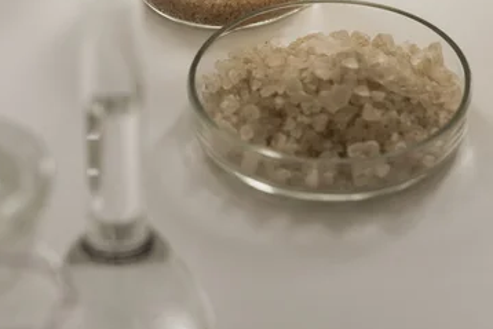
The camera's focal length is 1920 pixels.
Q: how far between pixel (21,253) and the glass flask at (117,234)
No need to be exact. Say it as you would aloud.
A: forty-three millimetres
Q: Tell me whether the shallow glass dish at (322,168) is closer to the camera than pixel (21,253). True or false?
A: false
Q: Determine whether the glass flask at (117,234) is positioned at a distance of less than 460 millimetres from the camera. True or false?
A: false
Q: How far does the camera sit from pixel (368,311)? No need to be exact. Say it as you would aloud.
A: six hundred forty-eight millimetres
Q: Judging from the image, how far is pixel (292,79) from the shallow glass dish at (322,168)? No need to be exact. Say it as you would aloud.
A: thirty-seven millimetres
